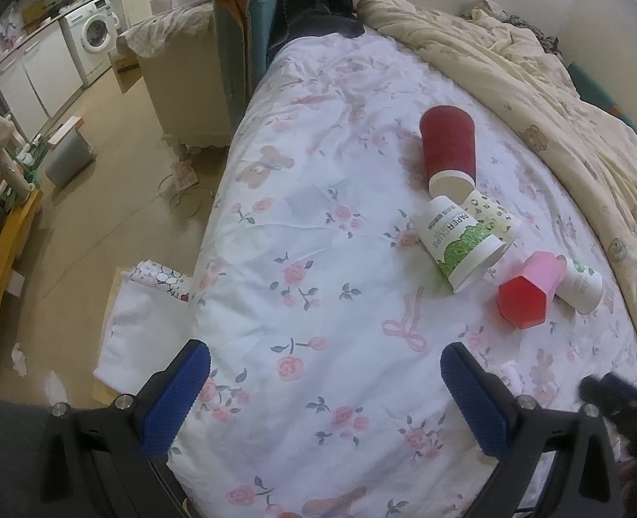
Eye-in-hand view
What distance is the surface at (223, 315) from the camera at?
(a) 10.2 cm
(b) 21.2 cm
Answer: b
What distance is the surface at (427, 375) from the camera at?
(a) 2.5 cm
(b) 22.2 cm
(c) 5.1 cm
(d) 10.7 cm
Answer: b
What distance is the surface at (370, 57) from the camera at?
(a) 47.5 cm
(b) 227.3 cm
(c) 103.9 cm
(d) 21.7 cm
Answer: a
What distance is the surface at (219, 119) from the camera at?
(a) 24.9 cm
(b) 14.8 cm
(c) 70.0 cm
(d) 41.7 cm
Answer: c
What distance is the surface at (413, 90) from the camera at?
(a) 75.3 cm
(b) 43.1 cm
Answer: b
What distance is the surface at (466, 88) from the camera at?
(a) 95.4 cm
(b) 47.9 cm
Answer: b
